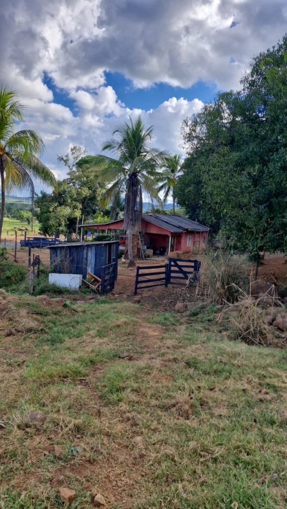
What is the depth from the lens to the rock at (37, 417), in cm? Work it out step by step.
Edge pixels: (28, 417), (46, 417)
Actual size across the line of sight ≈ 21.0 cm
Apparent size = 46 - 28 = 18 px
Focal length ≈ 290 px
Depth = focal length · actual size / apparent size = 290 · 21.0 / 18 = 338.3 cm
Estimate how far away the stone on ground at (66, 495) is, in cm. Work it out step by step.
Edge pixels: (59, 494), (75, 494)
Actual size across the line of sight ≈ 14.0 cm
Apparent size = 75 - 59 = 16 px
Depth = focal length · actual size / apparent size = 290 · 14.0 / 16 = 253.8 cm
